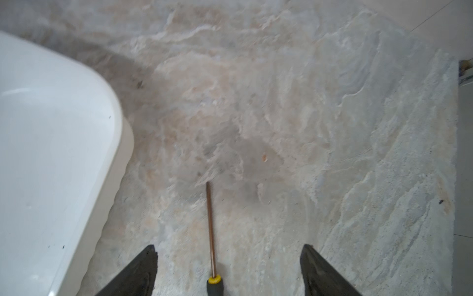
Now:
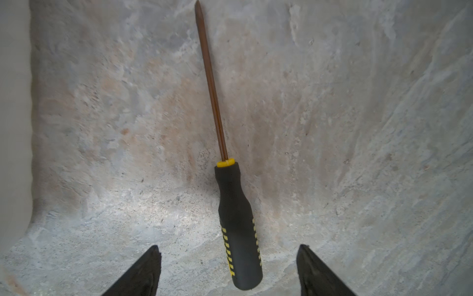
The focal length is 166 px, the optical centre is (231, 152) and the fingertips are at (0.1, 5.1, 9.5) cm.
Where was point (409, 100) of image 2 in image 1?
[332, 237]
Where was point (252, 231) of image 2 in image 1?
out of view
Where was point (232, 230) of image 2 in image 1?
out of view
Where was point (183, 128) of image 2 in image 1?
[189, 251]
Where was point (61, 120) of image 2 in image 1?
[112, 242]
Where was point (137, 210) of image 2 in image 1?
out of view
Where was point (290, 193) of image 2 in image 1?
out of view
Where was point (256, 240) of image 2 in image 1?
out of view
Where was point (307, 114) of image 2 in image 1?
[269, 244]
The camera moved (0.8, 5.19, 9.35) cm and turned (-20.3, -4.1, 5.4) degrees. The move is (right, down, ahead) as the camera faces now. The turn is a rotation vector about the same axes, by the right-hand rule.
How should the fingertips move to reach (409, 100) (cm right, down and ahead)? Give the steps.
Match in image 1: (332, 237)
Lens distortion: small
Without the rotation = (332, 237) rotated by (20.3, 4.1, -5.4) degrees = (343, 165)
Disparity in x = 343 - 409 = -66 px
Pixels from centre = 343 - 231 = 112 px
Depth = (focal length × move right - pixels from centre × move ahead) / disparity = (166 × 0.8 - 112 × 9.35) / (-66) = (132.8 - 1047.2) / (-66) = -914.4 / (-66) = 13.9 cm
Right of the camera ≈ 14.9 cm
Down from the camera ≈ -4.1 cm
From the fingertips = (right, down, depth) - fingertips = (14.9, -4.1, 13.9) - (0.1, 5.1, 9.5) = (14.8, -9.2, 4.4) cm
Between the fingers? no
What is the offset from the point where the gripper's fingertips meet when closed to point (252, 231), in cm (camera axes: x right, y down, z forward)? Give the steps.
Match in image 1: out of view, so can't triangulate
Depth ≈ 11.8 cm
Right of the camera ≈ 1.5 cm
Down from the camera ≈ 5.3 cm
From the fingertips = (right, down, depth) - fingertips = (1.5, 5.3, 11.8) - (0.1, 5.1, 9.5) = (1.4, 0.2, 2.3) cm
Between the fingers? no
